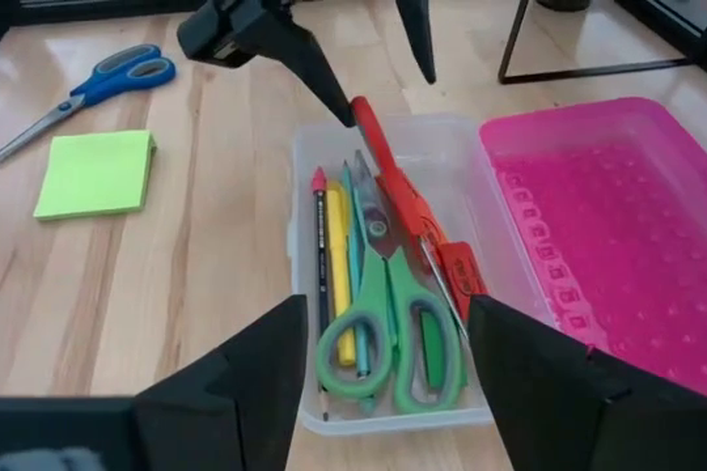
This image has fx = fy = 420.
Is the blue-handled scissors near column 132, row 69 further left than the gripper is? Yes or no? yes
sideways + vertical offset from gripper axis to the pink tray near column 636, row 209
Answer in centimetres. 19.9 right / 3.3 down
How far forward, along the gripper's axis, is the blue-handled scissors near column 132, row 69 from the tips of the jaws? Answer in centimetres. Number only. 34.9
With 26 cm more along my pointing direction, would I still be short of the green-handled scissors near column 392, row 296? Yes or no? no
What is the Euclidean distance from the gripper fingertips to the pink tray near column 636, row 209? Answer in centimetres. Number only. 27.9
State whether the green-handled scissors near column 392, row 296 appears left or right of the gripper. right
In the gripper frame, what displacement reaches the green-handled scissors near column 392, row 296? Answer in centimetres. 1.6 right / 6.3 down / 12.1 forward
